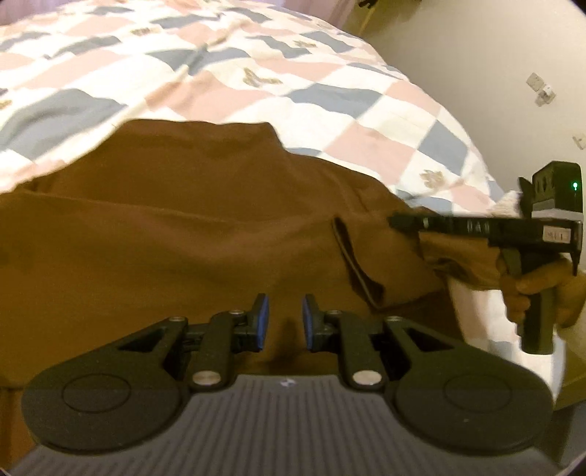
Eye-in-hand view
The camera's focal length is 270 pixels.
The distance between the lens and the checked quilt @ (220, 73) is 347mm.
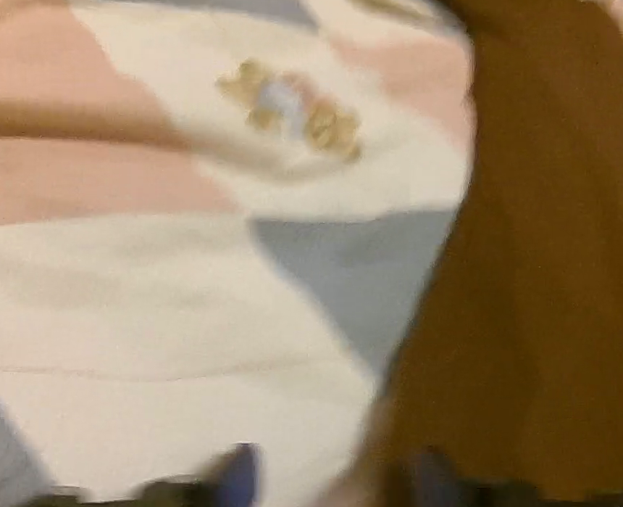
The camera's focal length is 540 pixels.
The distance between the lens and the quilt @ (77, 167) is 178mm.
